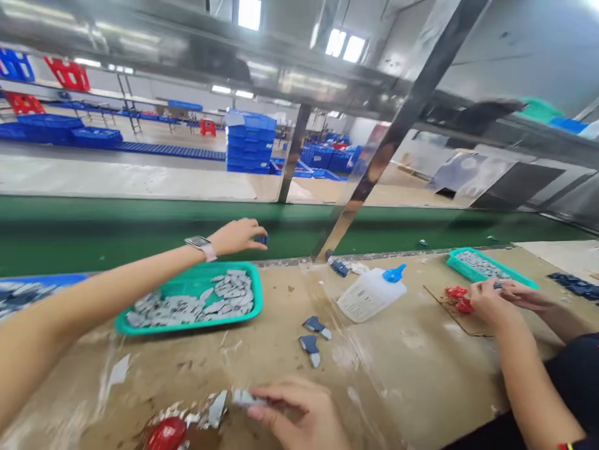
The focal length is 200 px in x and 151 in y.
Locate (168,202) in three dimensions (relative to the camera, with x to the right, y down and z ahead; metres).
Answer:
(-0.483, -0.108, 0.722)

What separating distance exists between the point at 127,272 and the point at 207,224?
1.494 ft

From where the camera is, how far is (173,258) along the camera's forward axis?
28.6cm

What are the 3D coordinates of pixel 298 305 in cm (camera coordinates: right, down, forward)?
(-0.2, 22.9, 42.1)

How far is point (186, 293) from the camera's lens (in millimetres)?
386

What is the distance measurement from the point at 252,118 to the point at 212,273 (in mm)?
1732

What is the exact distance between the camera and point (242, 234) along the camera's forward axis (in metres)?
0.398

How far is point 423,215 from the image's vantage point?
4.278 ft

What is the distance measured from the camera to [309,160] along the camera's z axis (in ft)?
11.838

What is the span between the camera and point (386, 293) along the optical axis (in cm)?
33.7

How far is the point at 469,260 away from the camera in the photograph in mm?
691

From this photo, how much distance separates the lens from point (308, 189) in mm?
1082

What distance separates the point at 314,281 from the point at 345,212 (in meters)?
0.239

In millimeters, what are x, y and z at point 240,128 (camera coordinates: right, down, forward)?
(-502, -1086, 1717)

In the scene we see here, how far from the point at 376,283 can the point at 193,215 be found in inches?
25.15

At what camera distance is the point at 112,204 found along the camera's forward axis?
662 mm
